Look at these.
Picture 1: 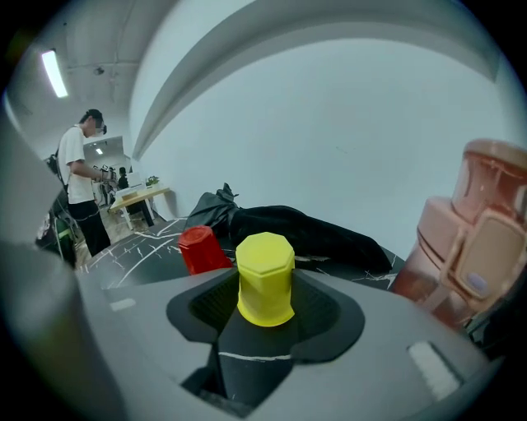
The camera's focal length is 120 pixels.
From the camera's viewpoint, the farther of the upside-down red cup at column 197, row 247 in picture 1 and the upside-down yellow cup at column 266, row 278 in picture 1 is the upside-down red cup.
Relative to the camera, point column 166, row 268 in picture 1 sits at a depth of 7.2 inches.
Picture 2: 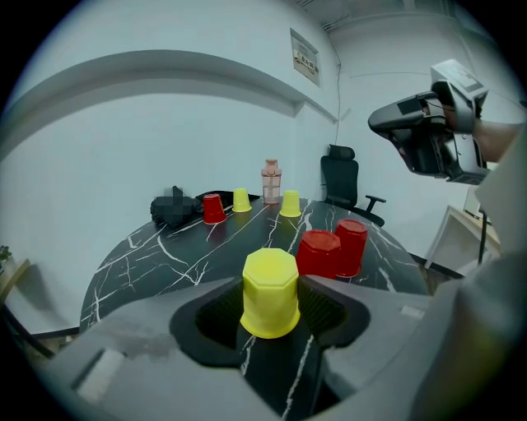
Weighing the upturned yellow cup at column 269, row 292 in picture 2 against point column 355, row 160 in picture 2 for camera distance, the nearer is the upturned yellow cup at column 269, row 292 in picture 2.
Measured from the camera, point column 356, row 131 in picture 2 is 42.4 inches away.
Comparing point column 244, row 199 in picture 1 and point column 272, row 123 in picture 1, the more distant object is point column 244, row 199 in picture 1.
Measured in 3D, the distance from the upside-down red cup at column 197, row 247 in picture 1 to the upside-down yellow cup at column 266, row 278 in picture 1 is 3.8 inches.
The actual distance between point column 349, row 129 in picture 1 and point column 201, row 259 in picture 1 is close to 18.5 inches.
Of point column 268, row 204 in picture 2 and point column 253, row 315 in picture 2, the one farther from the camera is point column 268, row 204 in picture 2.
